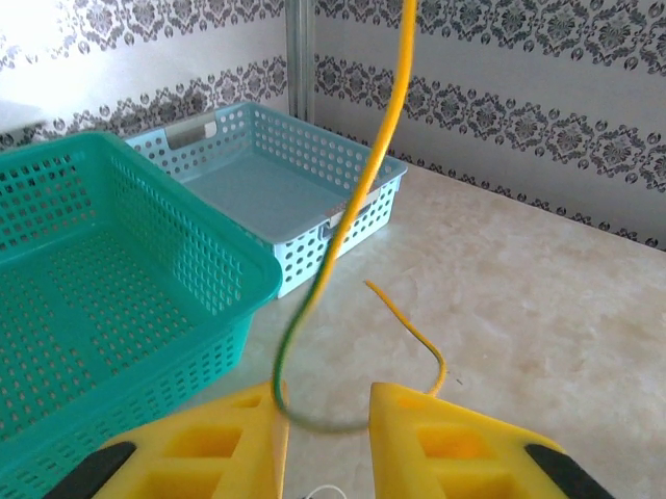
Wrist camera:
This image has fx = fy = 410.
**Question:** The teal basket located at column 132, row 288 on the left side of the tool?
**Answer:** yes

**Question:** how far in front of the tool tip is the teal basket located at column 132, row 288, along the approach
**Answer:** 28.5 centimeters

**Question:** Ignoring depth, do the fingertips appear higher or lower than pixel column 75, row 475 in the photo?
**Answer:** higher

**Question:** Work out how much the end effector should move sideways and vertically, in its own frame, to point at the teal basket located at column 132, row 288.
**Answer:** 19.9 centimeters left; 14.2 centimeters down

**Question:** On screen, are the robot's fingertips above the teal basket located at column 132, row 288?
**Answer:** no

